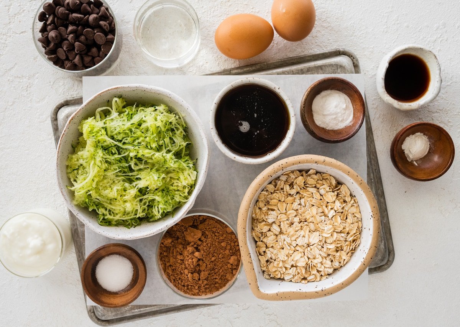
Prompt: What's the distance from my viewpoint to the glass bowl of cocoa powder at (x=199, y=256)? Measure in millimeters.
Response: 522

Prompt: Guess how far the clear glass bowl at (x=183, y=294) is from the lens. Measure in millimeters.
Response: 531

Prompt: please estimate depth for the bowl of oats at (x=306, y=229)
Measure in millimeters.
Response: 505

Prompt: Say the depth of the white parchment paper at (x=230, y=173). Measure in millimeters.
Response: 557

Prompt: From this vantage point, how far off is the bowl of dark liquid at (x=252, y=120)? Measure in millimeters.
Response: 535

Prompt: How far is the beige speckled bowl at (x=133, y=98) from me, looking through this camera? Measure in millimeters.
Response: 506

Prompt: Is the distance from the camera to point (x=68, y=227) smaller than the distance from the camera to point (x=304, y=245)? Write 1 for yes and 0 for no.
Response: 0

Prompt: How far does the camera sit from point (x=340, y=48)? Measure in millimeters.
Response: 591

